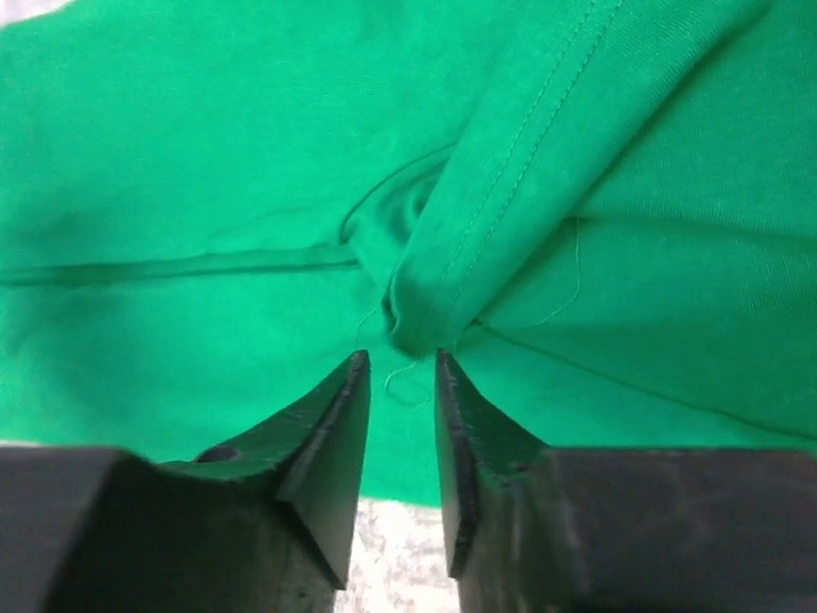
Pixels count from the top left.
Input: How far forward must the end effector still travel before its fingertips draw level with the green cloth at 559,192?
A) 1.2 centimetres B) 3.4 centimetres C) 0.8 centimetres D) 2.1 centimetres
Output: B
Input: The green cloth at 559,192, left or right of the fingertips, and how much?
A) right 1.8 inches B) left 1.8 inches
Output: A
